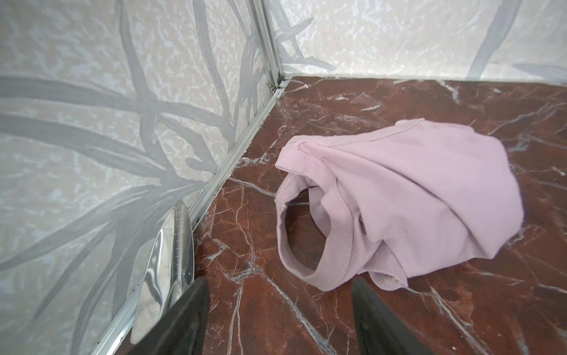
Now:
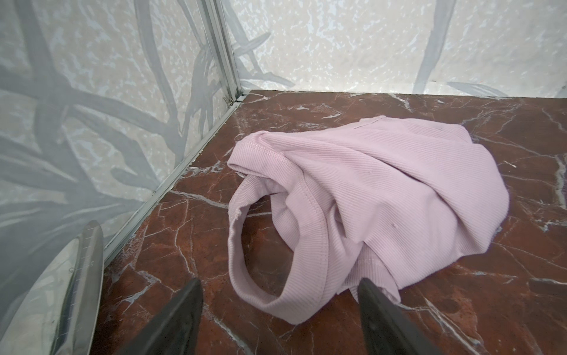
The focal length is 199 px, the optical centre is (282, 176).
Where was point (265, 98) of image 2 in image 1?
[306, 86]
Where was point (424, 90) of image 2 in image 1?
[482, 74]
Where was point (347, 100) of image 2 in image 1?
[389, 88]
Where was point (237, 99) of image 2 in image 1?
[279, 85]
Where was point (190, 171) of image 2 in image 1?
[243, 161]
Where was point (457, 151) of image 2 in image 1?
[480, 171]
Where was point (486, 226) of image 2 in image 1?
[495, 238]
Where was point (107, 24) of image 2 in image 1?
[177, 41]
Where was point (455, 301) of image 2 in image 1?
[457, 292]
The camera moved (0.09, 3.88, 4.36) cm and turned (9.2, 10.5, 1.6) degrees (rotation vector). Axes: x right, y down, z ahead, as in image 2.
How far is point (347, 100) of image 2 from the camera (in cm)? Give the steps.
In image 1: (389, 88)
Lens distortion: small
Without the rotation = (389, 88) rotated by (-9.2, -10.5, -1.6) degrees = (340, 127)
Shift in y = 127 - 100 = 27 px
Pixels from centre = 127 - 176 = -49 px
Depth = (focal length × move down - pixels from centre × move ahead) / shift = (199 × 3.88 - (-49) × 4.36) / 27 = (772.12 - (-213.64)) / 27 = 985.76 / 27 = 36.5 cm
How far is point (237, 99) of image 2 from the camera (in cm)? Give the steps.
In image 1: (279, 85)
Lens distortion: small, but non-square pixels can throw off triangulation
Estimated depth ≈ 45.6 cm
